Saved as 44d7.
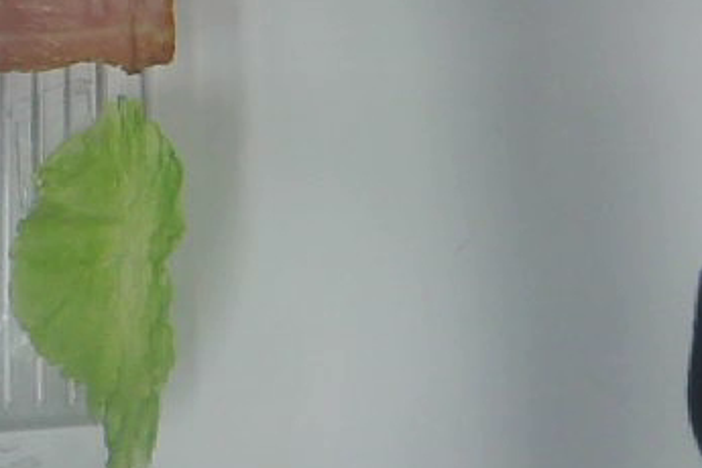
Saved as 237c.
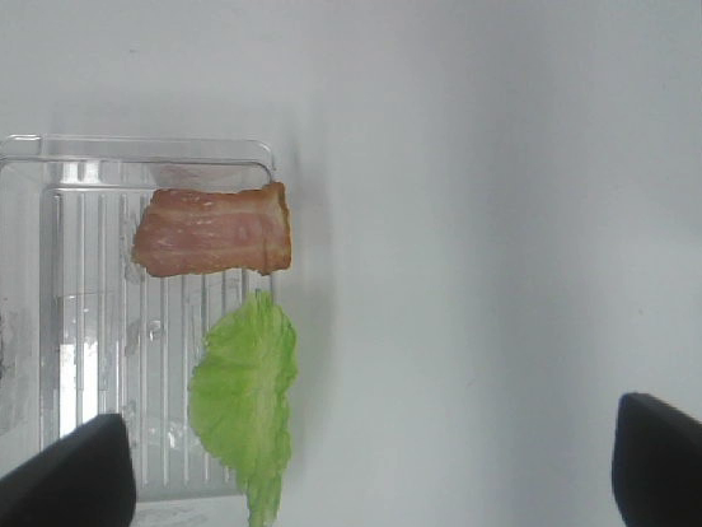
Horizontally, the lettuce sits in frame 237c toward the left.
